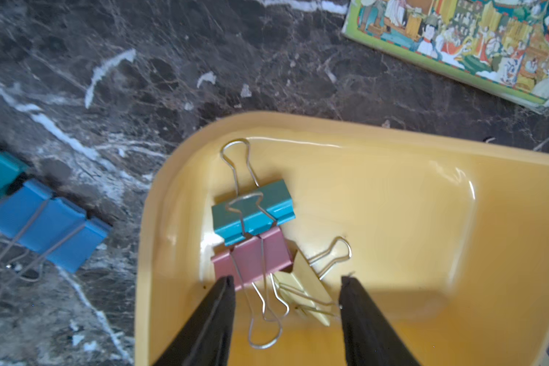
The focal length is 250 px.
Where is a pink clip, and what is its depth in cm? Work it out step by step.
Position in the image: (248, 256)
Edges: (216, 277), (286, 244)
Size in the image = sqrt((286 - 216)^2 + (277 - 244)^2) = 77 px
Physical size ≈ 5.0 cm
Distance from the camera = focal length * physical size / size in the image = 250 * 5.0 / 77 = 16.2 cm
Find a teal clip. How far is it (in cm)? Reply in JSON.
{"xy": [245, 214], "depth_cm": 15.1}
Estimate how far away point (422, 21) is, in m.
0.165
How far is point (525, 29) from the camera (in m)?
0.175
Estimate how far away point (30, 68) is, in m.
0.135
